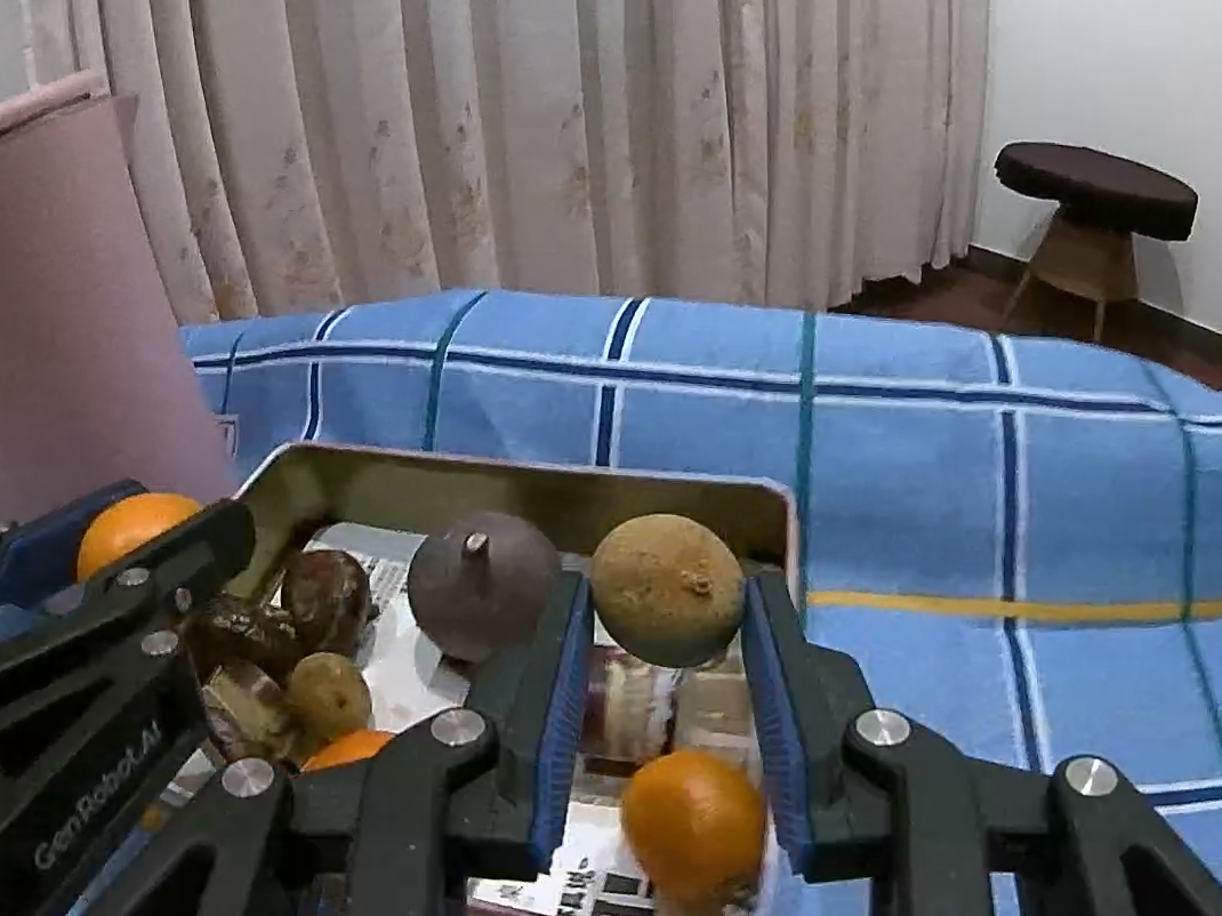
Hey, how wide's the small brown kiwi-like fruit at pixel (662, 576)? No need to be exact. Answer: About 1 inch, judging by the image.
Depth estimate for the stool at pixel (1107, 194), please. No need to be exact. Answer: Somewhere near 58 inches.
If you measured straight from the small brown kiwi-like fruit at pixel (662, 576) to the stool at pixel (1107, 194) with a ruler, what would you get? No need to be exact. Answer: About 73 inches.
